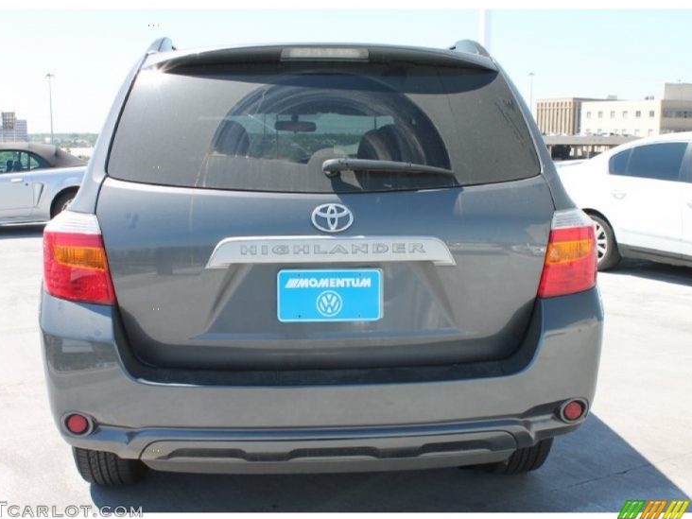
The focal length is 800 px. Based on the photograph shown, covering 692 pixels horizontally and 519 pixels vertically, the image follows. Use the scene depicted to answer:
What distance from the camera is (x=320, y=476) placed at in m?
3.67

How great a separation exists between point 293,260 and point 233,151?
0.45 m

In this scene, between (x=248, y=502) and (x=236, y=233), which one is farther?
(x=248, y=502)

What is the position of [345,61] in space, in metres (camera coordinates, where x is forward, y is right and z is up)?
(2.96, 0.00, 0.73)

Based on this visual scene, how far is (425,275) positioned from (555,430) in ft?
2.44

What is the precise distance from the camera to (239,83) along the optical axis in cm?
293

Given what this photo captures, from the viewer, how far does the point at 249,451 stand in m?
2.68

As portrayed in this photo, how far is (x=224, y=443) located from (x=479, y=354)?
94cm

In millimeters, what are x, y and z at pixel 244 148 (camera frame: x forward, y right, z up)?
(2815, -358, 389)

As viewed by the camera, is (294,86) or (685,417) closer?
(294,86)

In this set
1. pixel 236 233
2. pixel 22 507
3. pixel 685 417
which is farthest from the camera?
pixel 685 417

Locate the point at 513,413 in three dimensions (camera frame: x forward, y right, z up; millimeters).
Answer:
(2789, 583, -535)

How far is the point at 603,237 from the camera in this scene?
924 cm

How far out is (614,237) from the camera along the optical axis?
9.09 meters

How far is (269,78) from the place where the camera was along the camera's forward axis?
2940 millimetres

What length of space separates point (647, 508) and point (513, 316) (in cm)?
121

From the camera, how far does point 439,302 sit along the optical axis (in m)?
2.80

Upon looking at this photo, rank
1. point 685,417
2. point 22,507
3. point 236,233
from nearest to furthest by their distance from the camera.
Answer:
1. point 236,233
2. point 22,507
3. point 685,417

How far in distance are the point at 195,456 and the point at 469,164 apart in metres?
1.40

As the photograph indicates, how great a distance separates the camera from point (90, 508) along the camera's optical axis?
10.9 feet

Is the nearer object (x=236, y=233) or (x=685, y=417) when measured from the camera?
(x=236, y=233)

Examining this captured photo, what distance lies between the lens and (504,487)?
358 cm

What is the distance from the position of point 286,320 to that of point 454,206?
703 millimetres
